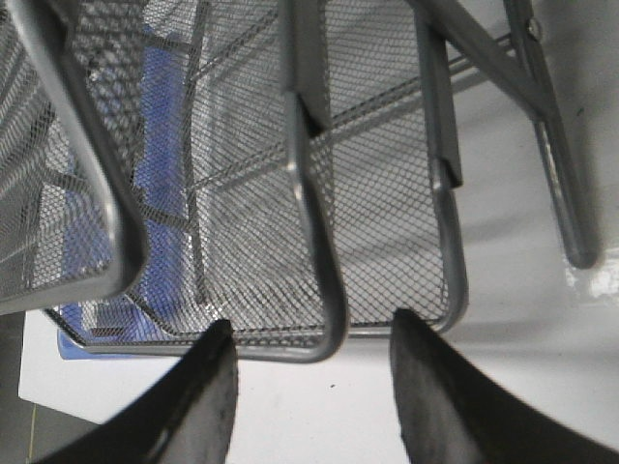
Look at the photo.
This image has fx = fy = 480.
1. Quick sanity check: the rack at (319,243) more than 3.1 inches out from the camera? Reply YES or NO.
YES
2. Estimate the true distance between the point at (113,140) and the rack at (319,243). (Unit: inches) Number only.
1.9
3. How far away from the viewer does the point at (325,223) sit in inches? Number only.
4.4
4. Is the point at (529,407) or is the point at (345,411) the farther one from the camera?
point at (345,411)
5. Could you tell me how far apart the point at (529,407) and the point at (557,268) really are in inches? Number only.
5.3
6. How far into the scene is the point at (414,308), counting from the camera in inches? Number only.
9.4
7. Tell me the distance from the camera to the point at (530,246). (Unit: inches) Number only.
7.9
